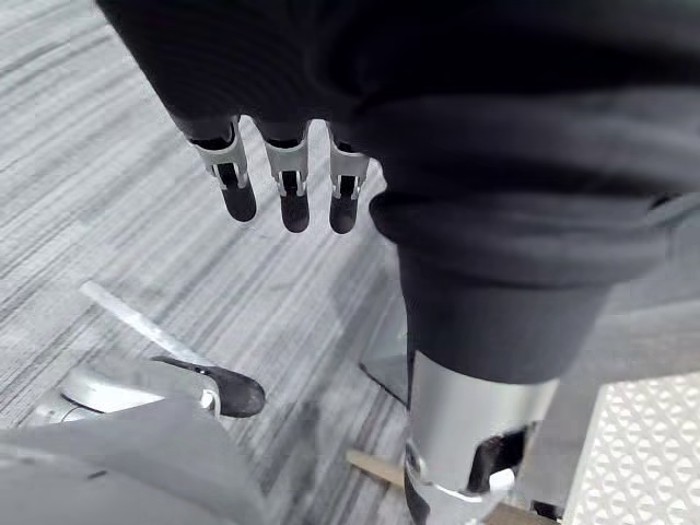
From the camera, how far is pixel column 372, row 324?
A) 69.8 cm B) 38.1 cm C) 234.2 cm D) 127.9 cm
A
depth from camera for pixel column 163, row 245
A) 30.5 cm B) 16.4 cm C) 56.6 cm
C
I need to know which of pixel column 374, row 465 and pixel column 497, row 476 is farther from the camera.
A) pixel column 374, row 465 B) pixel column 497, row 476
A
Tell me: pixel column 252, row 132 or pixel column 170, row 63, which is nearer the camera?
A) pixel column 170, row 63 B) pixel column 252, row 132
A
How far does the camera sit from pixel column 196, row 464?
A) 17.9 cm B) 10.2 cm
A
